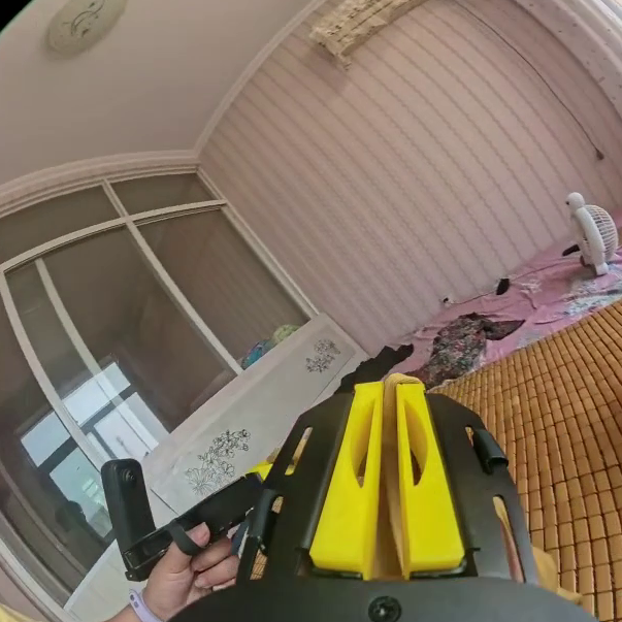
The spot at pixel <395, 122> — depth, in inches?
60
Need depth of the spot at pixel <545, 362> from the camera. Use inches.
21
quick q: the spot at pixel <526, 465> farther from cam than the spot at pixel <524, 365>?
No
